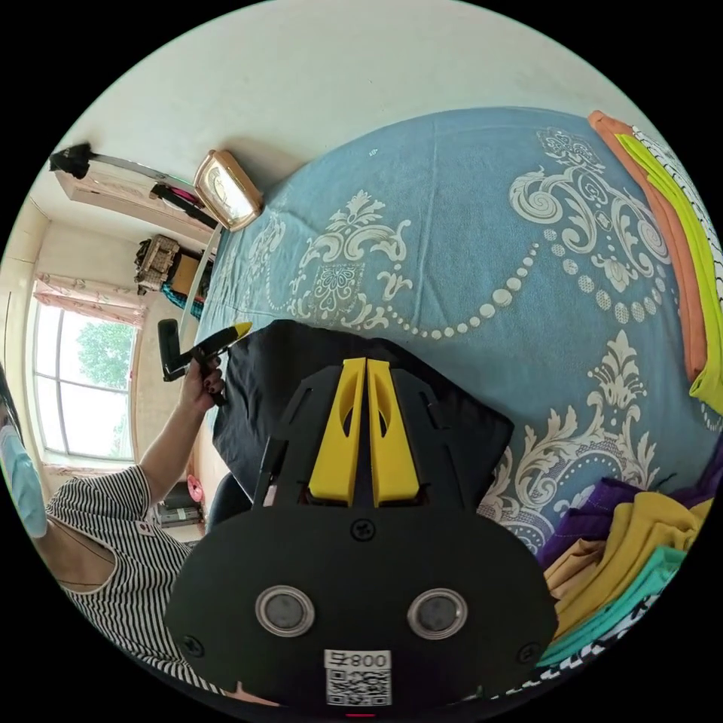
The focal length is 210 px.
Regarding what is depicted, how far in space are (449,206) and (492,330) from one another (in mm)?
189

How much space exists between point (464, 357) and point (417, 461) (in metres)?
0.168

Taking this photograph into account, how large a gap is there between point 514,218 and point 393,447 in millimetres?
289

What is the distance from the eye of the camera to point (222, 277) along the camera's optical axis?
2.644 feet

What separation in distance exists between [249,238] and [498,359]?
3.001 feet

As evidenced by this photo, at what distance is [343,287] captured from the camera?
326 millimetres

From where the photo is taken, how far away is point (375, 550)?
0.040 metres

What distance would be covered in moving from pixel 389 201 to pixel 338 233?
0.113 m

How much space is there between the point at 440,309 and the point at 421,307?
2.4cm

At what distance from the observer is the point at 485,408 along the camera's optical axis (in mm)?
178

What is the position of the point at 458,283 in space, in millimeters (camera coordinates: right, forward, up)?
(110, 217, 95)

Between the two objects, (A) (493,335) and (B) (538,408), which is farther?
(A) (493,335)

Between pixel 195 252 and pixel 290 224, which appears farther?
pixel 195 252

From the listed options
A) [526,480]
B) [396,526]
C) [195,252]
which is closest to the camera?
[396,526]

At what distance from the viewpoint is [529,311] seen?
6.59 inches

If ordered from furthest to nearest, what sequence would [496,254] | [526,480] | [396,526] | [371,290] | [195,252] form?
[195,252], [371,290], [496,254], [526,480], [396,526]

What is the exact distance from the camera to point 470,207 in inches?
8.30

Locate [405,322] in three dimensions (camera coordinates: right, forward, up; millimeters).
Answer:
(53, 252, 53)

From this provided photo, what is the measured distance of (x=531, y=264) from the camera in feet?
0.547

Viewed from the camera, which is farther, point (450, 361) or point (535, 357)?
point (450, 361)

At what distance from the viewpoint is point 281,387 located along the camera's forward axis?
0.369 m

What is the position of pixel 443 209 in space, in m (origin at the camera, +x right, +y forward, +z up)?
(0.114, 0.233, 0.218)

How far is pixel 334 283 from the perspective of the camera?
340 millimetres
